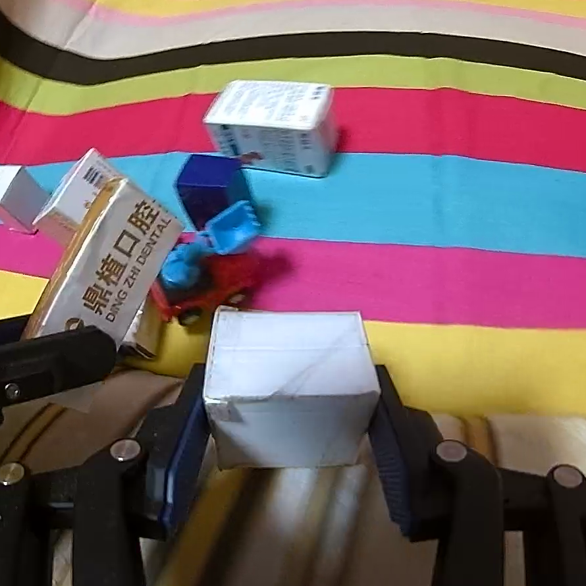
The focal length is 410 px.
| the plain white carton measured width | 4.2 cm |
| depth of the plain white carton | 9.3 cm |
